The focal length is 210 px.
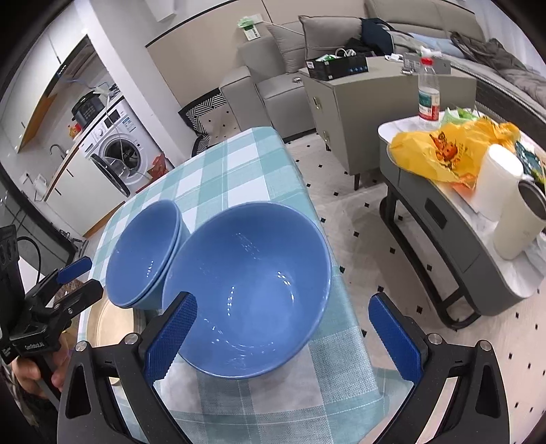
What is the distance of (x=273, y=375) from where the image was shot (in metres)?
0.188

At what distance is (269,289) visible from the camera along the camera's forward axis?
227 mm

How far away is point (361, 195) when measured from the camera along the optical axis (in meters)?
0.839

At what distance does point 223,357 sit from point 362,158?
2.479 feet

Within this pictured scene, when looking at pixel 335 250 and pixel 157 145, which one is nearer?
pixel 335 250

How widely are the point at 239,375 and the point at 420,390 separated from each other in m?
0.121

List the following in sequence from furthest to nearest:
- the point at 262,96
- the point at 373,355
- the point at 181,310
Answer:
1. the point at 262,96
2. the point at 373,355
3. the point at 181,310

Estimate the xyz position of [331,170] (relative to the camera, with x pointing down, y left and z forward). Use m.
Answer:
(-0.325, -0.239, 0.982)

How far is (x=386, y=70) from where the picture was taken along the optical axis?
0.487 m

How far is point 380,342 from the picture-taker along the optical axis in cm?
51.9

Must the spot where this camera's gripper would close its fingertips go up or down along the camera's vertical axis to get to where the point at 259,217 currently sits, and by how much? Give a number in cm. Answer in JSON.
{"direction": "up", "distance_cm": 5.6}

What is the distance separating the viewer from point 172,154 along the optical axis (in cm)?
135.8

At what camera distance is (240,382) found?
7.57 inches

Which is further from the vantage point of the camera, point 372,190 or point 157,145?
point 157,145

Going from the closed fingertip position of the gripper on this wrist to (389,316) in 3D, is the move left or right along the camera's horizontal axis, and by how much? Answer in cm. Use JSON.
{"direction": "right", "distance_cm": 4.9}

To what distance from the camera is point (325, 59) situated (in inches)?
17.99

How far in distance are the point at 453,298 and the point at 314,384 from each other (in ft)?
1.565

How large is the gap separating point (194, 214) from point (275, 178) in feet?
0.577

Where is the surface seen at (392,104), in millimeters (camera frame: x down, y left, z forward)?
(-438, -364, 523)

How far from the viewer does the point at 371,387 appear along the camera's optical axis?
151 millimetres

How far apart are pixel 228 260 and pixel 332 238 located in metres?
0.593

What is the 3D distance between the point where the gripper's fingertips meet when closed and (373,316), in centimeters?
5.7

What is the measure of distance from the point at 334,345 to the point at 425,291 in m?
0.549

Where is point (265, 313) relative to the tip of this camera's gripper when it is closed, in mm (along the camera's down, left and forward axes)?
(45, 19, 85)

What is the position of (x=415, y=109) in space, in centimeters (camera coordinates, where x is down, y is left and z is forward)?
(-45.5, -47.5, 53.5)

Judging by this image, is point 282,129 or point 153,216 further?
point 282,129

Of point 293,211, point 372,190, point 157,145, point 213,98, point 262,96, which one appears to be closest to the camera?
point 293,211
